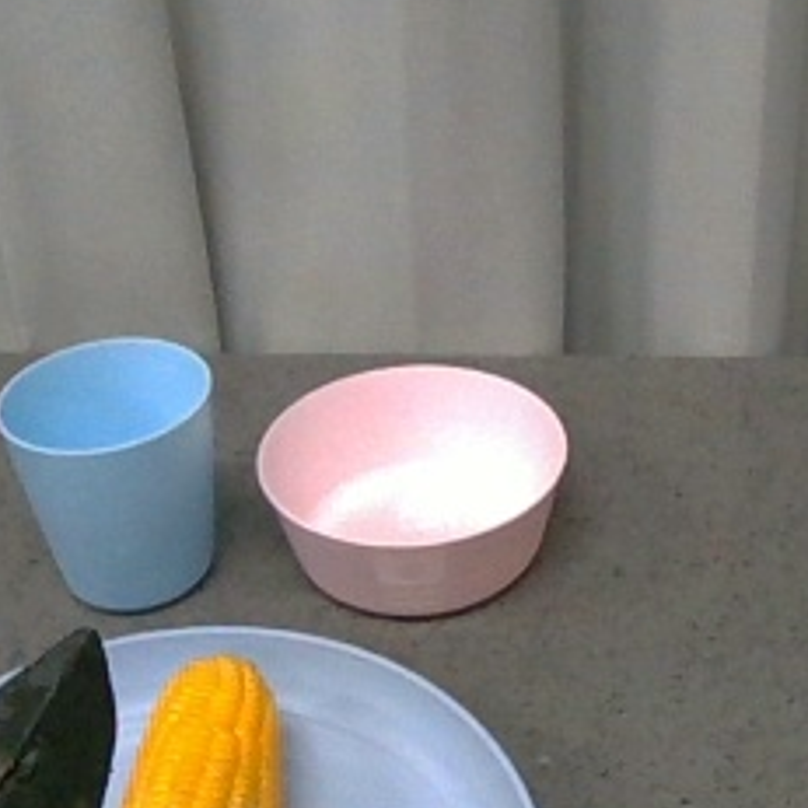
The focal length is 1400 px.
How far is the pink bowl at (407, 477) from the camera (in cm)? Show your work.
True size ≈ 11.3 cm
Opposite edges: (264, 489), (554, 489)
Size in the image = 554 − 264 = 290 px
Distance from the camera = focal length × true size ÷ size in the image = 1400 × 11.3 ÷ 290 = 54.6 cm
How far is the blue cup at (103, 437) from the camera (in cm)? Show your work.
True size ≈ 10.3 cm
Opposite edges: (101, 340), (108, 610)
Size in the image = √((108 − 101)² + (610 − 340)²) = 270 px
Distance from the camera = focal length × true size ÷ size in the image = 1400 × 10.3 ÷ 270 = 53.4 cm
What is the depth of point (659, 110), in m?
0.64
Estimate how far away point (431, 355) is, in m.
0.69
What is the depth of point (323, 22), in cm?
60.8
